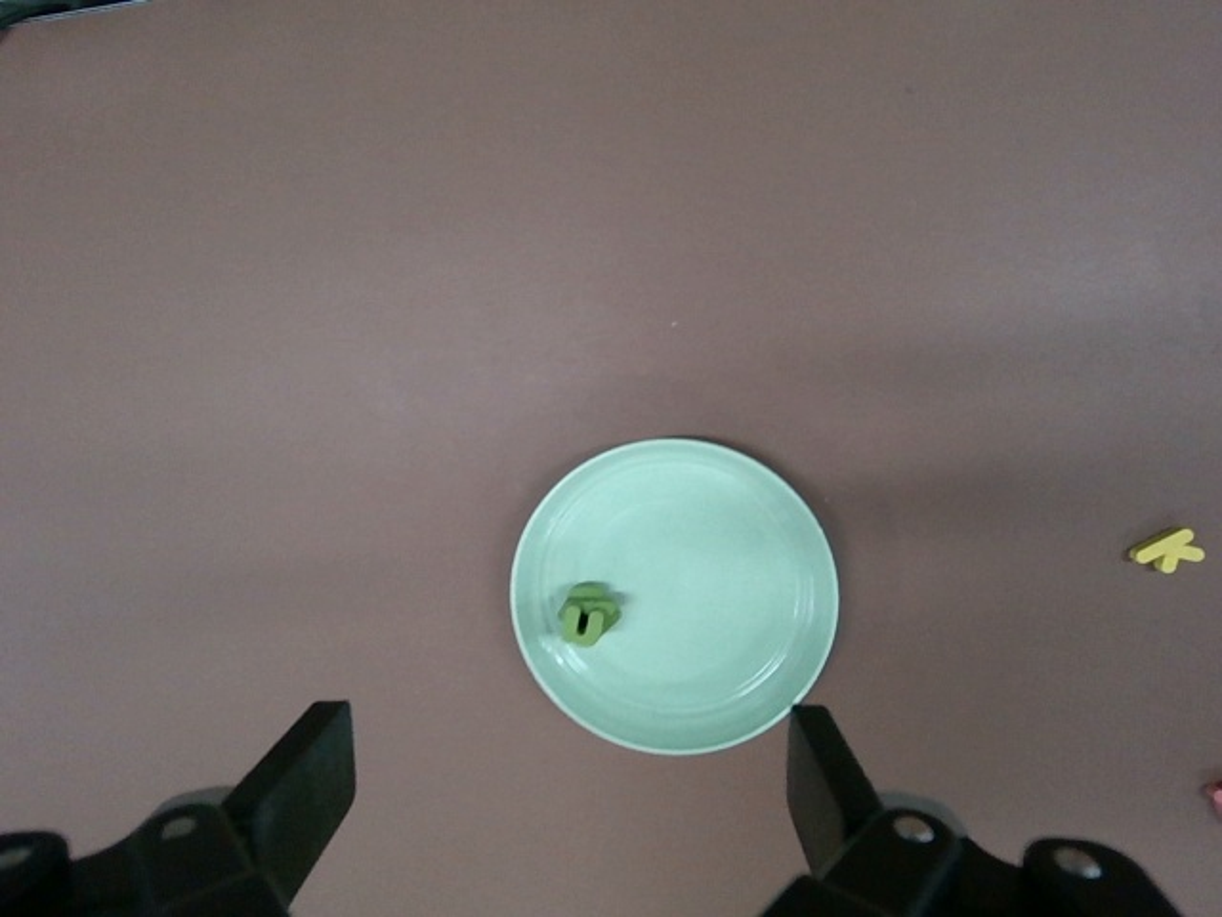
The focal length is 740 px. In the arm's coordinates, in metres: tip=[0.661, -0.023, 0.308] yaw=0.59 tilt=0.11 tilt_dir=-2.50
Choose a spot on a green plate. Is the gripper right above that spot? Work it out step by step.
Green plate: at (707, 545)
Going straight down, the gripper lands at: (655, 519)
Error right in the picture ≈ 0.032 m
Error up in the picture ≈ -0.017 m
Picture right, in the arm's axes = (cos(yaw), sin(yaw)) = (cos(0.59), sin(0.59)) = (0.831, 0.556)
Picture up, in the arm's axes = (-sin(yaw), cos(yaw)) = (-0.556, 0.831)
Move = error right · picture right + error up · picture up = 0.032 · (0.831, 0.556) + (-0.017) · (-0.556, 0.831) = (0.036, 0.004) m
Goal = tip + move = (0.661, -0.023) + (0.036, 0.004) = (0.697, -0.019) m
Distance to move = √(0.036² + 0.004²) = 0.036 m
Lined up (within 0.02 m)? 0.036 ≥ 0.02, so no
